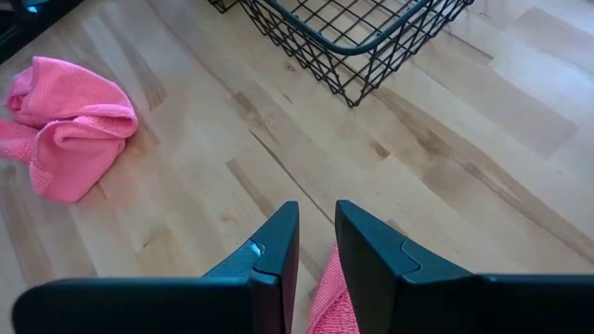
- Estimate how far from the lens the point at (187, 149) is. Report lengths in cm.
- 35.0cm
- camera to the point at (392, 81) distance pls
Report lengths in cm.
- 32.0cm
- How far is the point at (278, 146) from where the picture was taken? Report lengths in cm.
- 32.5cm
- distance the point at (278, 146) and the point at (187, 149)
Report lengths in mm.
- 111mm
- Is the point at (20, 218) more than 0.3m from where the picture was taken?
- yes
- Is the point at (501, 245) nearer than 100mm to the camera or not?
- no
